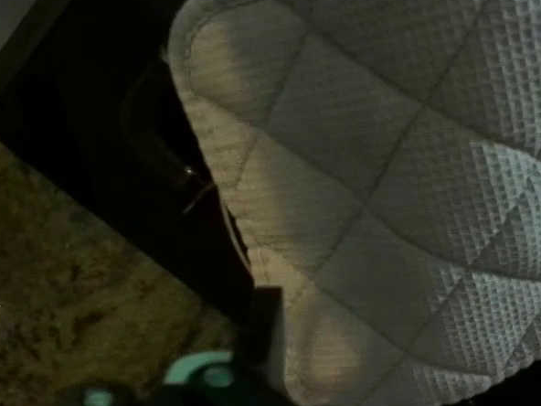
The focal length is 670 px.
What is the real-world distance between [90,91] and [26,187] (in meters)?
0.079

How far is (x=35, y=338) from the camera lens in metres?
0.468

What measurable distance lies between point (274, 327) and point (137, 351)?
35.0 cm

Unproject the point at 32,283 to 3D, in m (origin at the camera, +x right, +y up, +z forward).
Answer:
(-0.154, -0.053, 0.452)

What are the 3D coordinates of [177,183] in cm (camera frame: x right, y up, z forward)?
(-5.0, 1.0, 37.8)

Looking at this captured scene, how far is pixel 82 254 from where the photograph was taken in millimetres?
440

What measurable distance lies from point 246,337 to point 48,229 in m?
0.333

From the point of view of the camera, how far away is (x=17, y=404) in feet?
1.609

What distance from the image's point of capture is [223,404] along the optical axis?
107 mm

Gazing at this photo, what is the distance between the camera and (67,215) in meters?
0.430

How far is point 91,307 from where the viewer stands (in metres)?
0.454

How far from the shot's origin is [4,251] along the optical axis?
0.445 metres

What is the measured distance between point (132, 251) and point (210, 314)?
0.066m

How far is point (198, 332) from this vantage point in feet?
1.488

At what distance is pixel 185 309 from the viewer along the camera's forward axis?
0.448 meters

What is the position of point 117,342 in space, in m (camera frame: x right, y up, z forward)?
(-0.103, -0.095, 0.463)

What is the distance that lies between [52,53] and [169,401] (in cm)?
31.1
